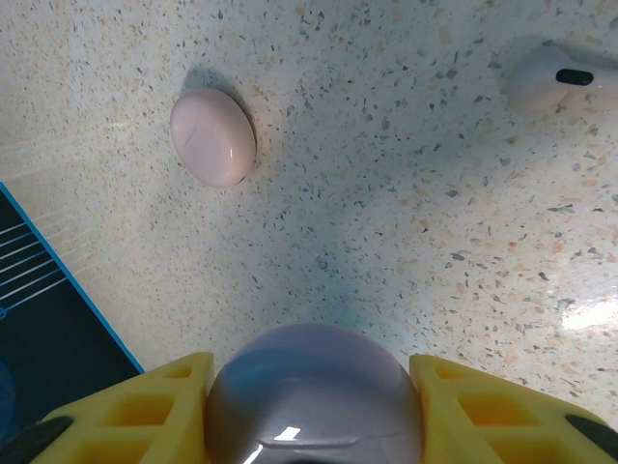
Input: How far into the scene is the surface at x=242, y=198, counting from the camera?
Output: approximately 0.214 metres
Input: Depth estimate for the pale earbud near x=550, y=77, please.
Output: approximately 0.093 metres
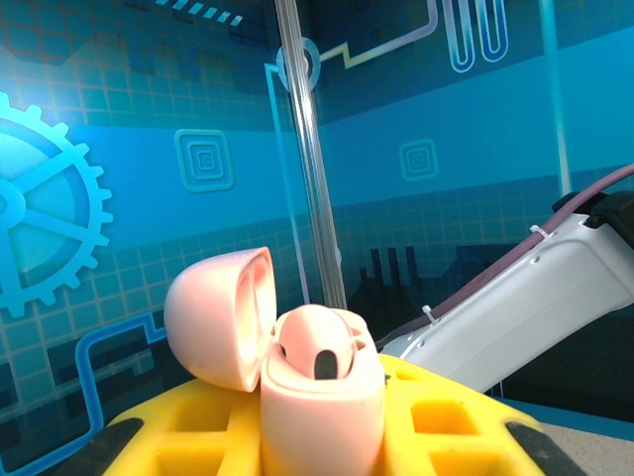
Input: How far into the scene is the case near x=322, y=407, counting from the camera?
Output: approximately 0.055 metres
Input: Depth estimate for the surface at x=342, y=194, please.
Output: approximately 0.898 metres
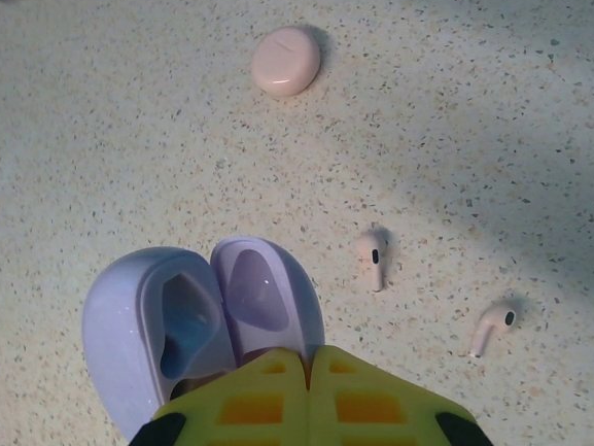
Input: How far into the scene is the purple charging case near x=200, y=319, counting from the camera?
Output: approximately 0.086 metres
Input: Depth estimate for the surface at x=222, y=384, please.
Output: approximately 0.073 metres
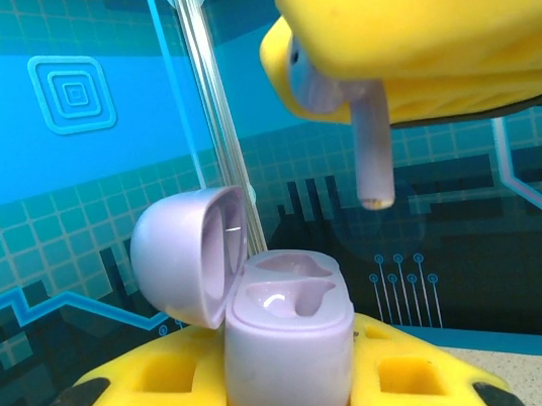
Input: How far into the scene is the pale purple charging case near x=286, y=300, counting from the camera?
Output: approximately 0.067 metres
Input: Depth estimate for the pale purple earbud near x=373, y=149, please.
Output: approximately 0.061 metres
